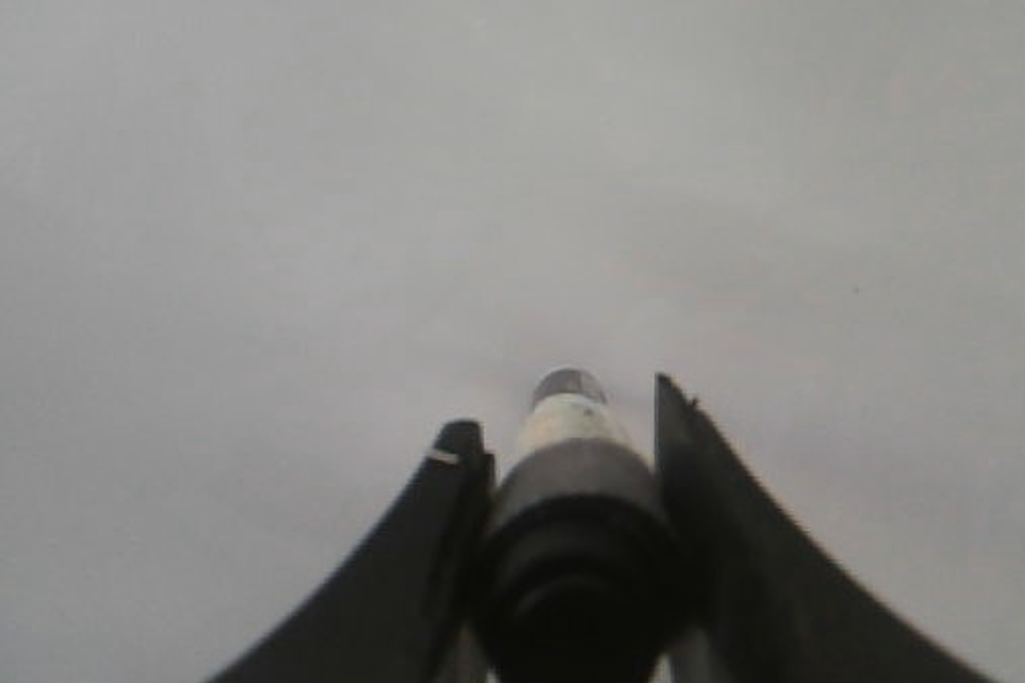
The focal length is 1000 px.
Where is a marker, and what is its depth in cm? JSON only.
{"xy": [572, 550], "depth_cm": 8.6}
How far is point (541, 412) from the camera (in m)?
0.15
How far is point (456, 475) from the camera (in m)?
0.10
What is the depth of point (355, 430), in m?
0.25
